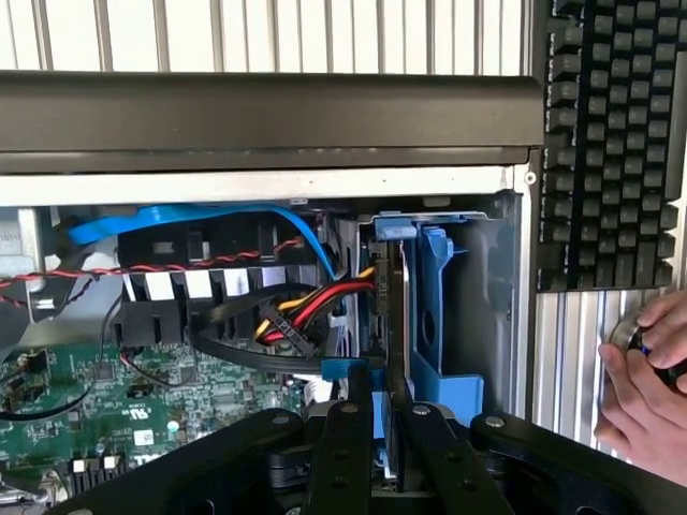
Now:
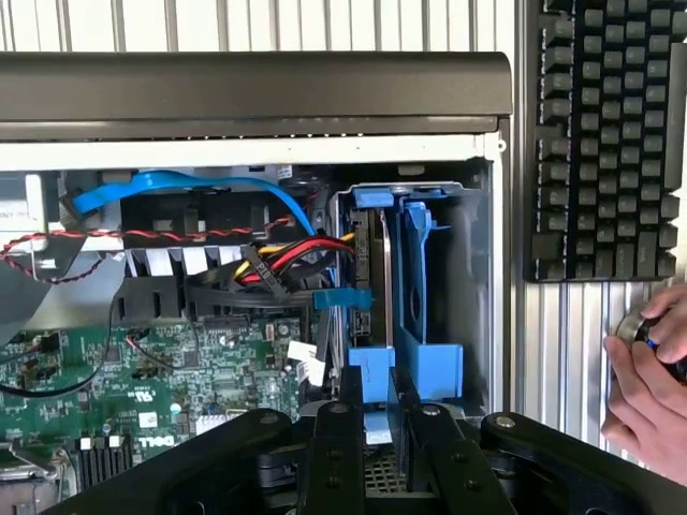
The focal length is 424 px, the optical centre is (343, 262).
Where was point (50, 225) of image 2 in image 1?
[46, 261]
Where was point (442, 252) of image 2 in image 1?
[455, 272]
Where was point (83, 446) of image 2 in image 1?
[76, 469]
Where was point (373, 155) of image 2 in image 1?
[399, 188]
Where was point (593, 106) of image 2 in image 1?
[599, 116]
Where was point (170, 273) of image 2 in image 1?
[171, 297]
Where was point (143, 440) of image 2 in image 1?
[139, 458]
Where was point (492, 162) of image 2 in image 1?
[521, 195]
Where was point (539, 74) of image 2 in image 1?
[546, 81]
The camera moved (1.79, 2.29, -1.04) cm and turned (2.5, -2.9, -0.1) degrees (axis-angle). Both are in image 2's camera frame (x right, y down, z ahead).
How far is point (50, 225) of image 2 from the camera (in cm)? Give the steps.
Match in image 1: (46, 261)
Lens distortion: small
Without the rotation = (46, 261) rotated by (-2.5, 2.9, 0.1) degrees = (77, 279)
Disparity in y = 279 − 225 = 54 px
Pixels from centre = 279 − 262 = 17 px
Depth = (focal length × move down − pixels from centre × move ahead) / disparity = (424 × 2.29 − 17 × (-1.04)) / 54 = (970.96 − (-17.68)) / 54 = 988.64 / 54 = 18.3 cm
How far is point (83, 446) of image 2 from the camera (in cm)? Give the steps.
Match in image 1: (76, 469)
Lens distortion: small
Without the rotation = (76, 469) rotated by (-2.5, 2.9, 0.1) degrees = (99, 485)
Disparity in y = 485 − 446 = 39 px
Pixels from centre = 485 − 262 = 223 px
Depth = (focal length × move down − pixels from centre × move ahead) / disparity = (424 × 2.29 − 223 × (-1.04)) / 39 = (970.96 − (-231.92)) / 39 = 1202.88 / 39 = 30.8 cm
